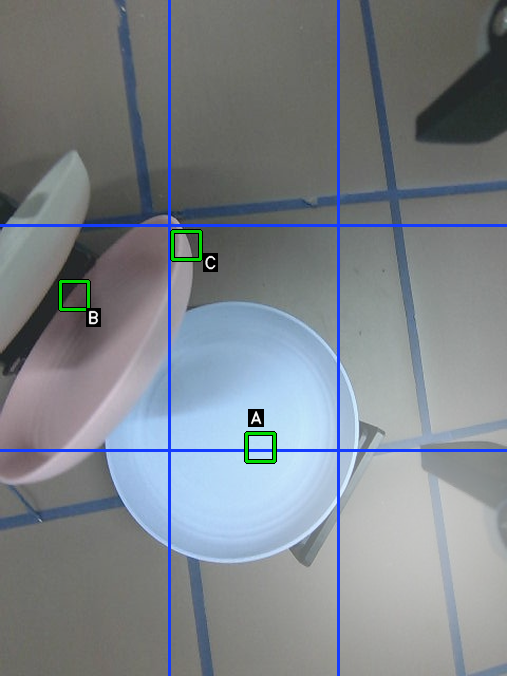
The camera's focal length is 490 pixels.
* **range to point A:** 43.3cm
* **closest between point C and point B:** Point C
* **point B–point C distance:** 14.7cm
